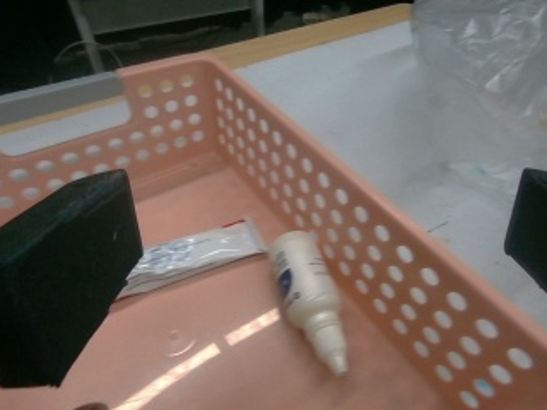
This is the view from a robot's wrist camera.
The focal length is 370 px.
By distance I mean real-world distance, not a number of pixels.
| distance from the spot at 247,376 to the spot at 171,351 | 4.4cm. |
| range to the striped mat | Not visible. |
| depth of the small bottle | 20.1cm. |
